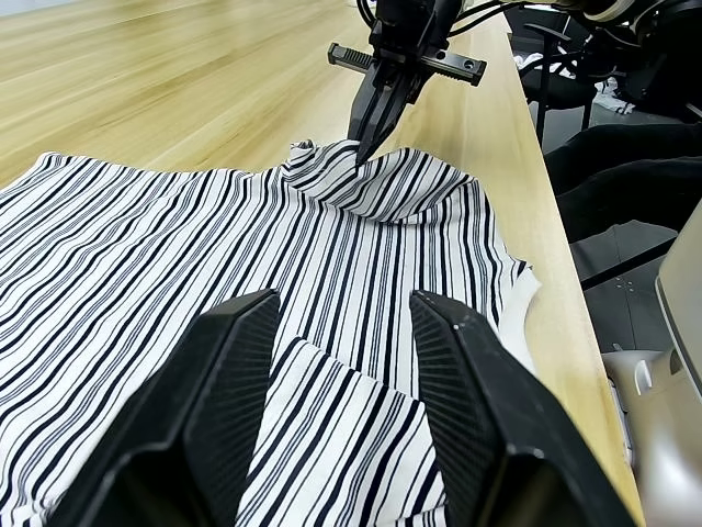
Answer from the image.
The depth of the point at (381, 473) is 0.155 meters.
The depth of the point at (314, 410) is 0.174 meters.
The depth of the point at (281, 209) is 0.289 meters.
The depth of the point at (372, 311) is 0.223 meters.
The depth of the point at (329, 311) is 0.220 meters.
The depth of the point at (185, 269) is 0.235 meters.
